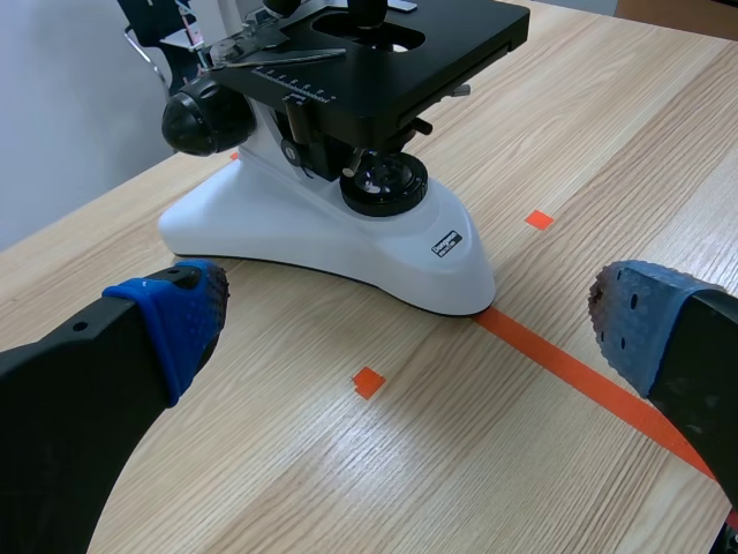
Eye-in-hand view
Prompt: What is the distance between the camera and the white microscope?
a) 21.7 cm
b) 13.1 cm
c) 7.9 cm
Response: a)

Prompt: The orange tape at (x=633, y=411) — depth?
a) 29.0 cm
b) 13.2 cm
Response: a)

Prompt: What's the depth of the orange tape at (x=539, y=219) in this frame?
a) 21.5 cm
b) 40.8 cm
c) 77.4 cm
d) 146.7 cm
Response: b)

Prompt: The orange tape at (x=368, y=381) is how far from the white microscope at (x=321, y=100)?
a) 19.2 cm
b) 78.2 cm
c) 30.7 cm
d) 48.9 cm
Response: a)

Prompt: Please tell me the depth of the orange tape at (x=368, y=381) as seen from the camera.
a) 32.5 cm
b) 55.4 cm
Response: a)

